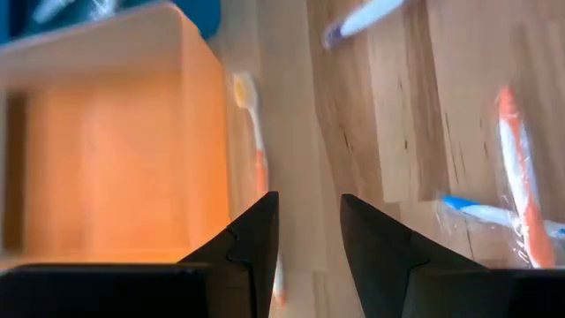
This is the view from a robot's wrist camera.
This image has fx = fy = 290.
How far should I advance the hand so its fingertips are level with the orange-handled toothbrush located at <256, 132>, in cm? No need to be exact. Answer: 14
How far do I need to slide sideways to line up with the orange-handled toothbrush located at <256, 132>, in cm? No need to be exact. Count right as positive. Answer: -3
